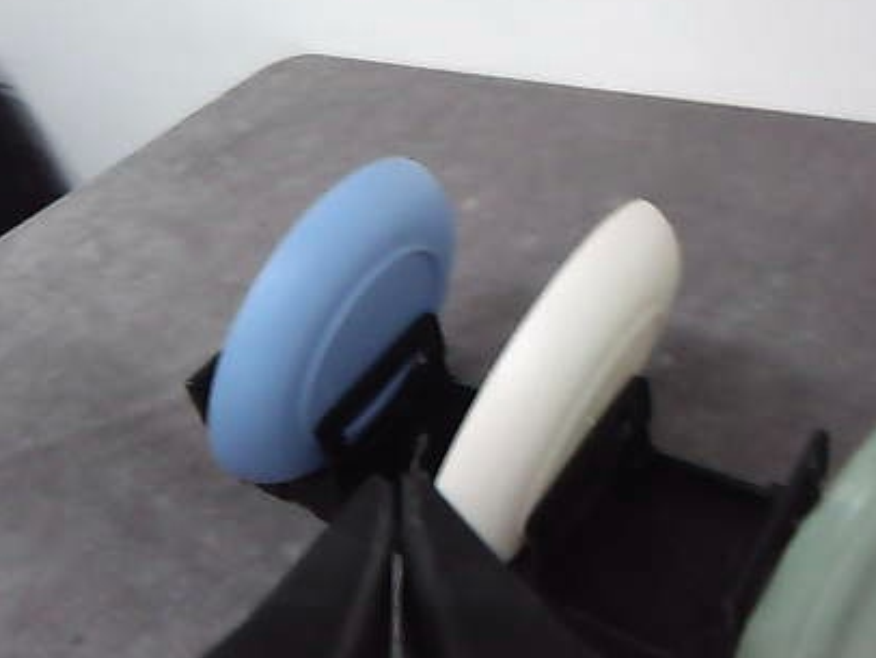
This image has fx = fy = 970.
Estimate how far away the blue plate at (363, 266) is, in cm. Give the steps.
Real size: about 18.5 cm
Opposite edges: (220, 462), (432, 177)
Size in pixels = sqrt((432 - 220)^2 + (462 - 177)^2) = 355 px
Distance = focal length * real size / size in pixels = 970 * 18.5 / 355 = 50.5 cm
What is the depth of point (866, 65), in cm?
72.0
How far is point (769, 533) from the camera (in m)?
0.420
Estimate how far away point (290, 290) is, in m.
0.453
